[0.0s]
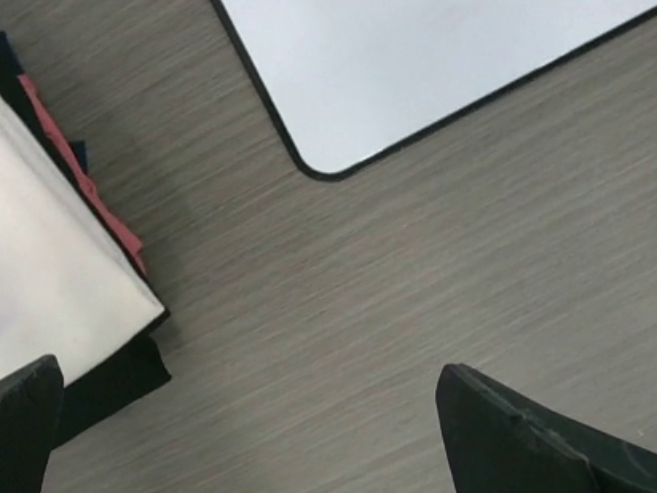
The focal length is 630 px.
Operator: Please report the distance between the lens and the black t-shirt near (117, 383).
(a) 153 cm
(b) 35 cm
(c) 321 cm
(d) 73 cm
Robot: b
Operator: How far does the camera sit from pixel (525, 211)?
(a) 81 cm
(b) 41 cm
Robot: b
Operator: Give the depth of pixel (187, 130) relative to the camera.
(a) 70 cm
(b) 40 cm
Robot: b
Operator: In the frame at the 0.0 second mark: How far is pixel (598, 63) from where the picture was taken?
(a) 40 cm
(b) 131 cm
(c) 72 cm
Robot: a
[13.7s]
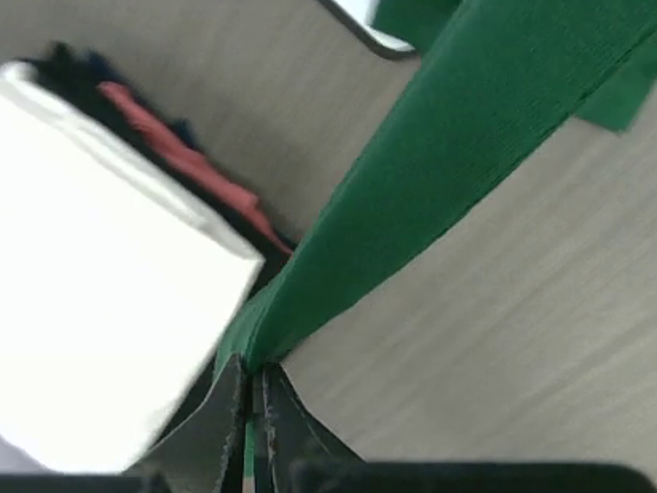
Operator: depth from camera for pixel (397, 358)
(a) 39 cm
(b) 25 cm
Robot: a
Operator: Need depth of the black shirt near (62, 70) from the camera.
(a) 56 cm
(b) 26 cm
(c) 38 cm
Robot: c
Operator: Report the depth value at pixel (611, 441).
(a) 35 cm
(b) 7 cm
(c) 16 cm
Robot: a
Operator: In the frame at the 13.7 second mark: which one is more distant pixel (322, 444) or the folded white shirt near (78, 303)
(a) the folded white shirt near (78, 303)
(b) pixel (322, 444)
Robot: a
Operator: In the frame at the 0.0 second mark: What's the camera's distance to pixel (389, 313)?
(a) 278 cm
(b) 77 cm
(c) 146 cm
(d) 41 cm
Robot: d
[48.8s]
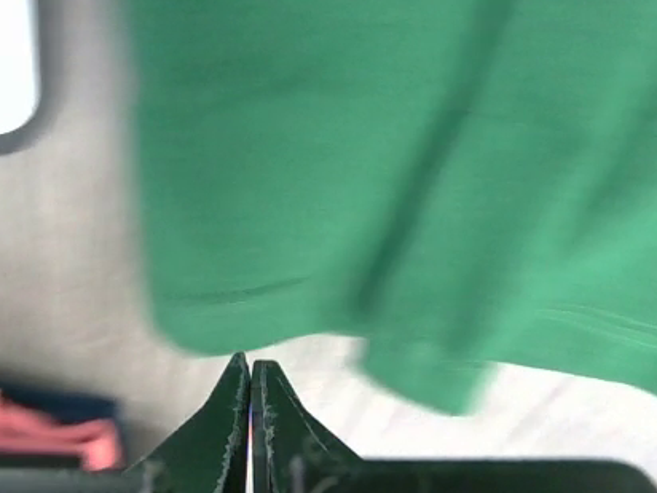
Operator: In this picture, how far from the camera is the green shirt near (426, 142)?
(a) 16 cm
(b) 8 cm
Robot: a
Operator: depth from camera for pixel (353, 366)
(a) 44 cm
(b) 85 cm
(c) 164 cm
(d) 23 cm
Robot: d
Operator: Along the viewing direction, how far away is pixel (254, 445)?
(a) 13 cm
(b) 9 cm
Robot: b
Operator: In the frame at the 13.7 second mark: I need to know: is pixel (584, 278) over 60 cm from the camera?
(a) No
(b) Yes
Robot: a
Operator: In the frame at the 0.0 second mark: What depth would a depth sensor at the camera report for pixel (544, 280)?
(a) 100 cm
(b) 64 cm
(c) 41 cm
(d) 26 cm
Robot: c
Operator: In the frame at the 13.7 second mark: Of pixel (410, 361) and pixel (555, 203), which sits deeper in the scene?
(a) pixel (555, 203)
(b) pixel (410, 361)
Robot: b
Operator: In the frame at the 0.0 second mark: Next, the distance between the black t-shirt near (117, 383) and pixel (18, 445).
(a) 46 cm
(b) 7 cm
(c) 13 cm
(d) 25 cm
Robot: d
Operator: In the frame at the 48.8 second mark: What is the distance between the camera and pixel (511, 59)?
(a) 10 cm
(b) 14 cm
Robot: b
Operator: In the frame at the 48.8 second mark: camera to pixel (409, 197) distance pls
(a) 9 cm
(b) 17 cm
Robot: b
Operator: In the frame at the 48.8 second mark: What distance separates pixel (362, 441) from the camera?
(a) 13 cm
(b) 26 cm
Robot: b
